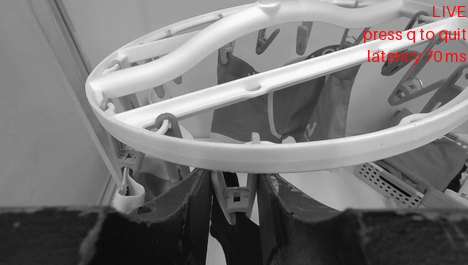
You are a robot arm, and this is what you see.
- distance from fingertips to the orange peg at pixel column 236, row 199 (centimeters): 2.3
